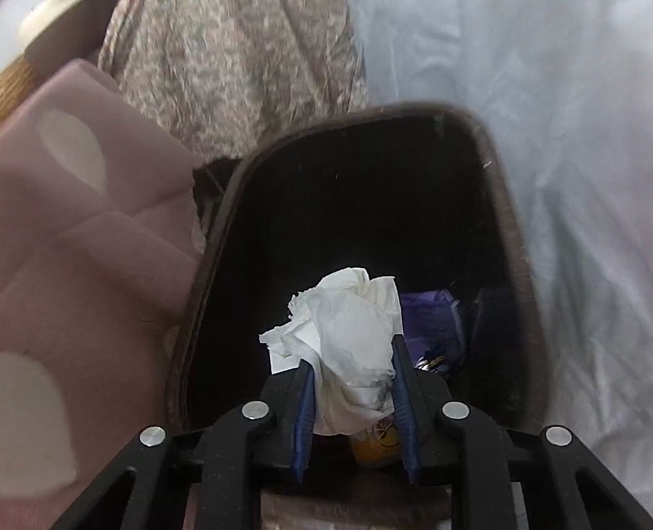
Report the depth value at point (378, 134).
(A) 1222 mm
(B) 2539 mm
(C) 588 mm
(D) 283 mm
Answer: D
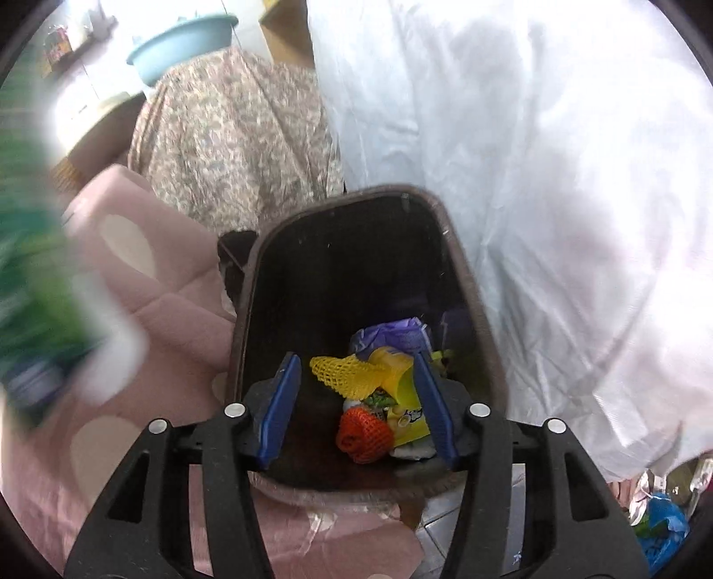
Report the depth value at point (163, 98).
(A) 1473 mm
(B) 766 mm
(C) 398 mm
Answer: C
